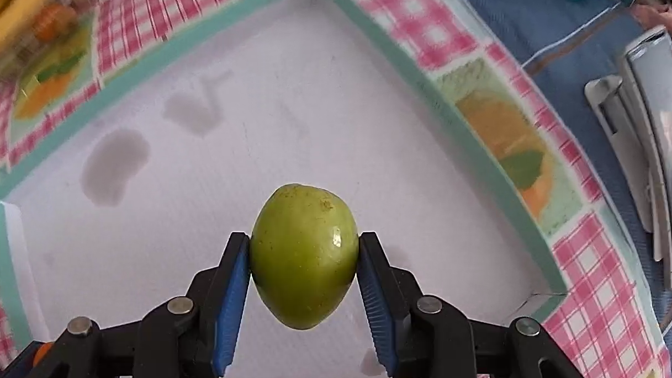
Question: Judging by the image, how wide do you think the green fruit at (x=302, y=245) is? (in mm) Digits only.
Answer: 34

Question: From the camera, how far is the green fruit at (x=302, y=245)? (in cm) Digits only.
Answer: 9.6

